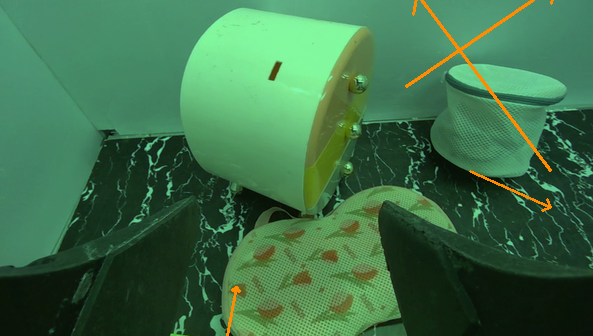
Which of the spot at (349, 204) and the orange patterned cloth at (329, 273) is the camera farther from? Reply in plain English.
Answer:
Between the orange patterned cloth at (329, 273) and the spot at (349, 204), the one that lies farther from the camera is the spot at (349, 204).
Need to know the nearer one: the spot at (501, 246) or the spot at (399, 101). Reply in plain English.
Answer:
Between the spot at (501, 246) and the spot at (399, 101), the lens is nearest to the spot at (501, 246).
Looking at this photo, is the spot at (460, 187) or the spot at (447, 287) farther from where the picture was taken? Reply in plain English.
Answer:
Ranking the spot at (460, 187) and the spot at (447, 287) by depth, the farther comes out as the spot at (460, 187).
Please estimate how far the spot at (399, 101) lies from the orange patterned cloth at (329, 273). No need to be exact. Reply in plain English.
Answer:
Between the spot at (399, 101) and the orange patterned cloth at (329, 273), the distance is 378 millimetres.
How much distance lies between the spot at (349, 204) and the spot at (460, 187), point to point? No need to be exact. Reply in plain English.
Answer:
A straight line from the spot at (349, 204) to the spot at (460, 187) would be 205 millimetres long.
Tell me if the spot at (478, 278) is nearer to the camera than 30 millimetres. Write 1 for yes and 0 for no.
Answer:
0
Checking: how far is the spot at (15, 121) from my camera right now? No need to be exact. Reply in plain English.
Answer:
The range from the camera to the spot at (15, 121) is 429 millimetres.
